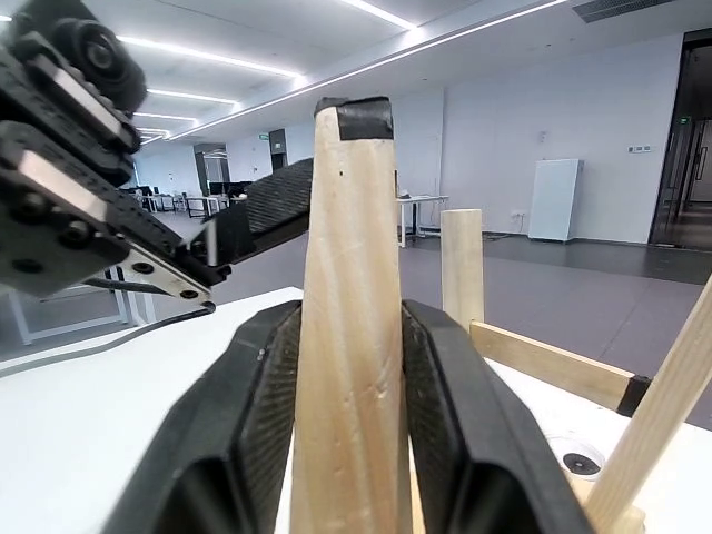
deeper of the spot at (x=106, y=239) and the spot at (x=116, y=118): spot at (x=116, y=118)
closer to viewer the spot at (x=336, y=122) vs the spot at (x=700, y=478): spot at (x=336, y=122)
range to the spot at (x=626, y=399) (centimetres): 20.3
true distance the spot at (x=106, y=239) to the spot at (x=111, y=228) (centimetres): 0.6
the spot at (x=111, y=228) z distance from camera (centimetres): 12.4
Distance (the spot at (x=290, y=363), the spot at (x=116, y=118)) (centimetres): 14.6
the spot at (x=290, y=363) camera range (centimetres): 8.1
